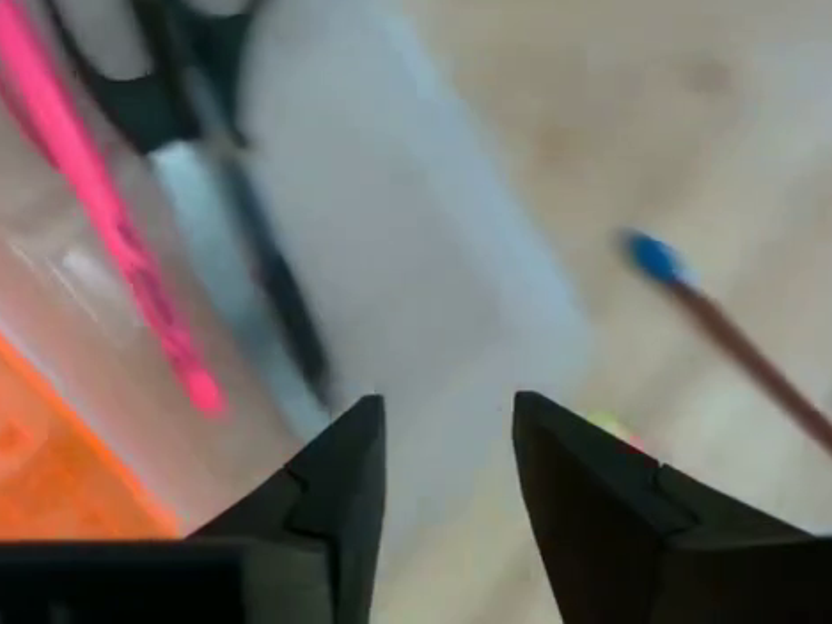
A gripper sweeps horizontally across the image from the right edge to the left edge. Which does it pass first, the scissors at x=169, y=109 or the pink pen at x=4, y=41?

the scissors

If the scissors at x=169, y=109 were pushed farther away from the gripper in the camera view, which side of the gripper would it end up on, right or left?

left

